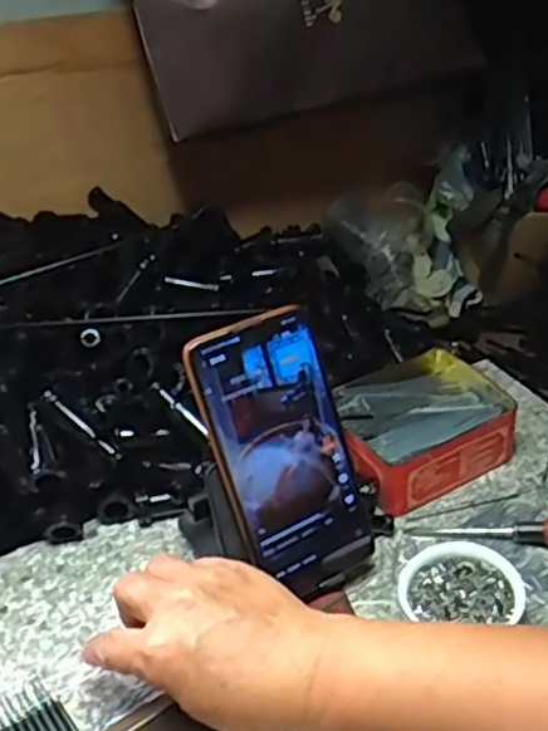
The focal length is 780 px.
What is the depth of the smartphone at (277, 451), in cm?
45.4
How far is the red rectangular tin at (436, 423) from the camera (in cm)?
59.3
